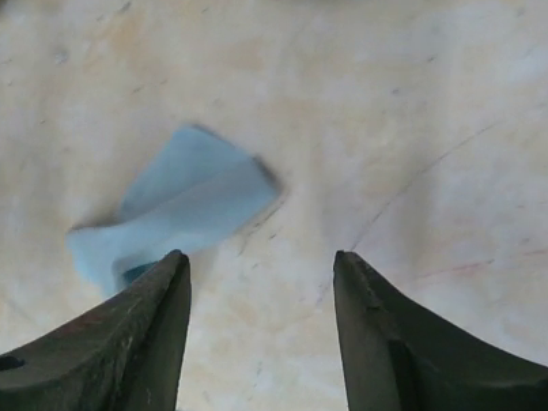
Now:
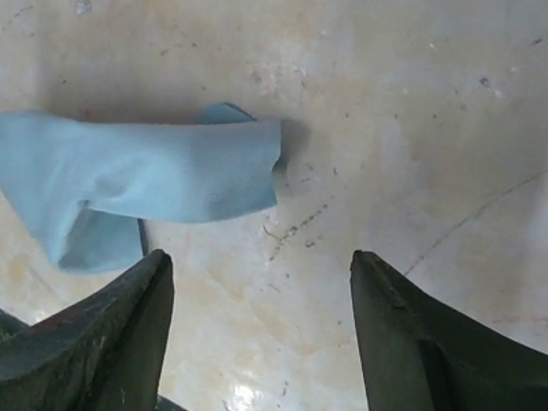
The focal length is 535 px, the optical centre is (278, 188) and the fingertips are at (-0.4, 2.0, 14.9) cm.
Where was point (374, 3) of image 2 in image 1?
[309, 40]
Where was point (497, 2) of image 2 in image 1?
[399, 34]
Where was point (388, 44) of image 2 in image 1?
[322, 69]
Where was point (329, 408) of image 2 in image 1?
[299, 378]
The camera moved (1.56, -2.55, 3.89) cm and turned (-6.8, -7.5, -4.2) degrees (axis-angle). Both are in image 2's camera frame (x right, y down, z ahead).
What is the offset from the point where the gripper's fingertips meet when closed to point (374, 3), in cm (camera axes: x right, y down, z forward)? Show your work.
Same point in image 1: (309, 40)
Lens distortion: small
Corrected for the turn = (309, 40) rotated by (6.8, 7.5, 4.2) degrees = (397, -29)
Disparity in y = -29 - 3 = -32 px
Pixels from centre = -29 - 188 = -217 px
Depth = (focal length · move down - pixels from centre · move ahead) / disparity = (535 · (-2.55) - (-217) · 3.89) / (-32) = (-1364.25 - (-844.13)) / (-32) = -520.12 / (-32) = 16.3 cm
Right of the camera = (x - centre x) · depth / focal length = (374 - 278) · 16.3 / 535 = 2.9 cm
Down from the camera = (y - centre y) · depth / focal length = (3 - 188) · 16.3 / 535 = -5.6 cm
Offset = (right, down, depth) - fingertips = (2.9, -5.6, 16.3) - (-0.4, 2.0, 14.9) = (3.3, -7.6, 1.4) cm
Would closing now pinch that exact spot? no
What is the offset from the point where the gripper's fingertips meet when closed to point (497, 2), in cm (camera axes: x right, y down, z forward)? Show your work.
Same point in image 1: (399, 34)
Lens distortion: small
Corrected for the turn = (399, 34) rotated by (6.8, 7.5, 4.2) degrees = (497, -33)
Disparity in y = -33 - 2 = -35 px
Pixels from centre = -33 - 188 = -221 px
Depth = (focal length · move down - pixels from centre · move ahead) / disparity = (535 · (-2.55) - (-221) · 3.89) / (-35) = (-1364.25 - (-859.69)) / (-35) = -504.56 / (-35) = 14.4 cm
Right of the camera = (x - centre x) · depth / focal length = (497 - 278) · 14.4 / 535 = 5.9 cm
Down from the camera = (y - centre y) · depth / focal length = (2 - 188) · 14.4 / 535 = -5.0 cm
Offset = (right, down, depth) - fingertips = (5.9, -5.0, 14.4) - (-0.4, 2.0, 14.9) = (6.3, -7.0, -0.5) cm
Would closing now pinch that exact spot? no
